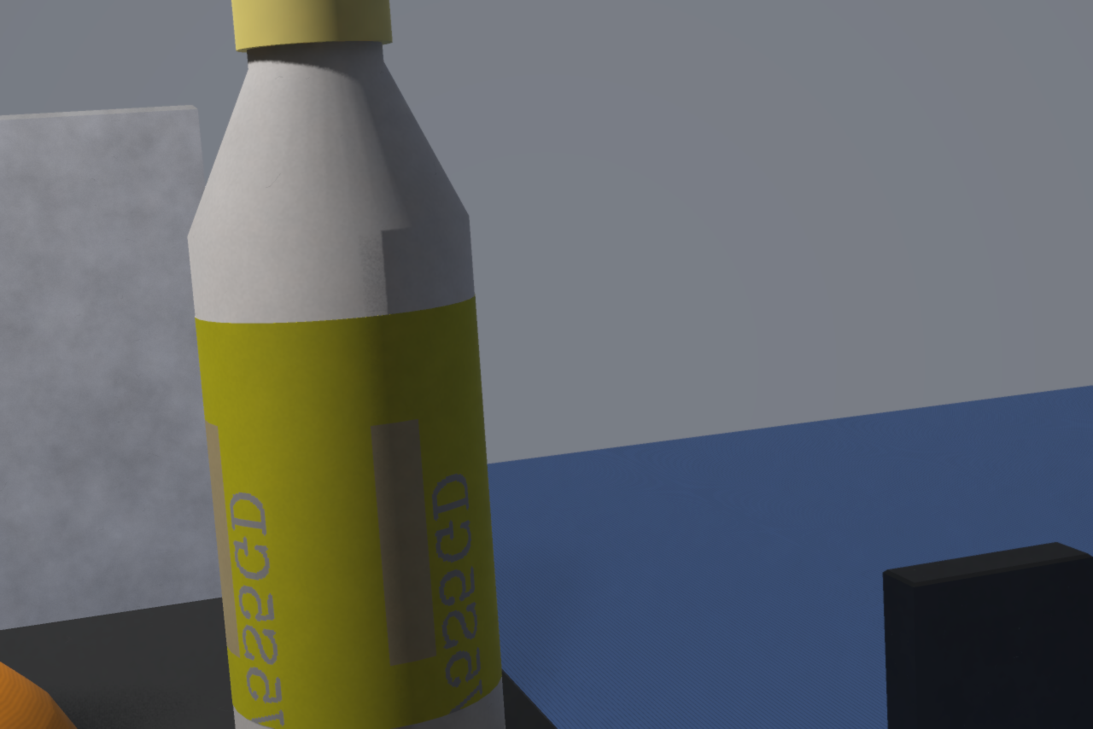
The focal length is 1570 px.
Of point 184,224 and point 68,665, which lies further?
point 184,224

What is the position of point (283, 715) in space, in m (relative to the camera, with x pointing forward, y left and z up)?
(0.298, 0.050, -0.067)

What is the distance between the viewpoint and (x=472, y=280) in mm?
307

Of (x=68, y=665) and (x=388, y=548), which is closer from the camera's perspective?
(x=388, y=548)

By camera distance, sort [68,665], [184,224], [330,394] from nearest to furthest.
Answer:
[330,394]
[68,665]
[184,224]

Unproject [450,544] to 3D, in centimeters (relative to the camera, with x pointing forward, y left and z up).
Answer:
(29.9, 1.8, -3.4)

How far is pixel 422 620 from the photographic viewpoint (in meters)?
0.30

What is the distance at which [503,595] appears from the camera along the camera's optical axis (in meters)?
3.52

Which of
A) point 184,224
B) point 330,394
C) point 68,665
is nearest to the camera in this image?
point 330,394

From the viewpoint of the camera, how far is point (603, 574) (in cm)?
363.3

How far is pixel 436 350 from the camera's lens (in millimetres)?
293

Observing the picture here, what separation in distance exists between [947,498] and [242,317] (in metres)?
4.00

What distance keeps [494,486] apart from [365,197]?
170.46 inches

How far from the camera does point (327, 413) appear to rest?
0.937 ft

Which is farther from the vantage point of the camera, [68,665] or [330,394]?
[68,665]

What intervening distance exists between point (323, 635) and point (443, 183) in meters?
0.09

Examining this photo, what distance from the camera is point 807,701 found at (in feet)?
9.08

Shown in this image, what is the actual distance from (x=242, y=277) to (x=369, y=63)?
48 millimetres

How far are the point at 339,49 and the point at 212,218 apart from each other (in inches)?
1.55

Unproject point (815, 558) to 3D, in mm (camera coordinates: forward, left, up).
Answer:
(3646, -624, -452)

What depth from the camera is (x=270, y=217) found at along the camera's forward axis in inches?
11.14

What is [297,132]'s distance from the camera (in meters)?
0.29

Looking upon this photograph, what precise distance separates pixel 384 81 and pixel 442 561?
0.09m
